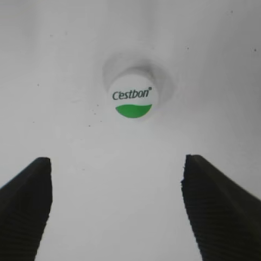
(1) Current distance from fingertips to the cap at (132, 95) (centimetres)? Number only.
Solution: 4.3
